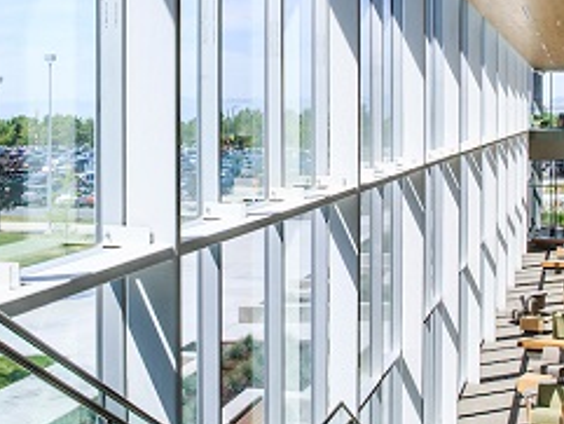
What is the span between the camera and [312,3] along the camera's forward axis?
34.7 ft

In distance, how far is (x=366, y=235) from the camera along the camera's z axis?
40.3ft

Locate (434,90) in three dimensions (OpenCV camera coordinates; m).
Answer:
(2.35, -1.89, 17.69)

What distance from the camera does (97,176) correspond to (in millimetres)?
6015

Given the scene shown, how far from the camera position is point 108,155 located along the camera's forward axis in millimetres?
6048

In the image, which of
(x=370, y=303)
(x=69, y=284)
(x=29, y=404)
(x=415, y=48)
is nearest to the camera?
(x=29, y=404)

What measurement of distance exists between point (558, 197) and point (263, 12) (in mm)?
39192

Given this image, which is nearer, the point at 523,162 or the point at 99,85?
the point at 99,85

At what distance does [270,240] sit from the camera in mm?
9119

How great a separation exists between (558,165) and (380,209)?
1377 inches

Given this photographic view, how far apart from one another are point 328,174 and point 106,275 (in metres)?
5.75

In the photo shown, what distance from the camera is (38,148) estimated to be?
5.34 meters

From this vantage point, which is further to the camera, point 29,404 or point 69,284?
point 69,284

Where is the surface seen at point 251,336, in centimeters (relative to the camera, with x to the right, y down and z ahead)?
(-23, 93, 864)

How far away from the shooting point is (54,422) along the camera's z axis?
411 cm

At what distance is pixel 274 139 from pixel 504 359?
51.0 feet

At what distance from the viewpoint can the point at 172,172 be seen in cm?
588

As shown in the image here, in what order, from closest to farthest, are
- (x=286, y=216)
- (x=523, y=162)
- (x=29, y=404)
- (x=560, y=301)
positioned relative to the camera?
1. (x=29, y=404)
2. (x=286, y=216)
3. (x=560, y=301)
4. (x=523, y=162)

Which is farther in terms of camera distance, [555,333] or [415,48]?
[555,333]

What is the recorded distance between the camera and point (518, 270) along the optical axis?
3619 cm

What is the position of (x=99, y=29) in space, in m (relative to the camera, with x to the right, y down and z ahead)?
(-0.97, -0.97, 6.01)

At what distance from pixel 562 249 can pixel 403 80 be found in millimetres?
24877

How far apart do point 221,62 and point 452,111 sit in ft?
40.1
